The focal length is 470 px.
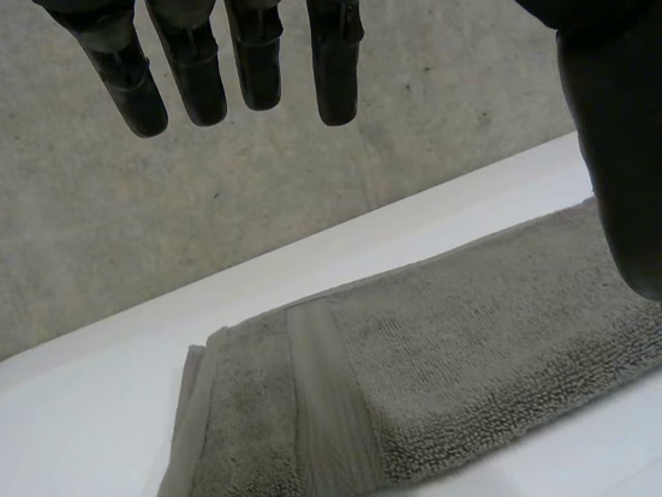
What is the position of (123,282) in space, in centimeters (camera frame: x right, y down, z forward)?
(-27.3, 4.5, 62.8)

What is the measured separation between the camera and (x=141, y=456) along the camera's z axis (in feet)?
0.95

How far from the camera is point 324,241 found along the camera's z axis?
625mm

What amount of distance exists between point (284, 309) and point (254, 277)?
211 millimetres

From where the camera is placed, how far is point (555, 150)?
69.6 centimetres

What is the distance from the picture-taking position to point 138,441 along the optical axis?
30.8cm

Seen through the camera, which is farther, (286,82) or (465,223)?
(286,82)

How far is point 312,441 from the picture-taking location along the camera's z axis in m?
0.22

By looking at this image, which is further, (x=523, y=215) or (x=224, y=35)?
(x=224, y=35)

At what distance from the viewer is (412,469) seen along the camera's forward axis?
194 millimetres

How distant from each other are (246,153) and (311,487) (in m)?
0.51

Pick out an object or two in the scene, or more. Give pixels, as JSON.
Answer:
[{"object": "flat woven band", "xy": [334, 409]}]

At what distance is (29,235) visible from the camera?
588mm

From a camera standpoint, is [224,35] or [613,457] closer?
[613,457]

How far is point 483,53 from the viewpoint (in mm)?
706

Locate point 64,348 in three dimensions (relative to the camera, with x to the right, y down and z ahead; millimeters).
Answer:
(-313, 118, 560)

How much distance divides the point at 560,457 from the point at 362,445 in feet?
0.28

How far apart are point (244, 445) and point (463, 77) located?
63.7cm
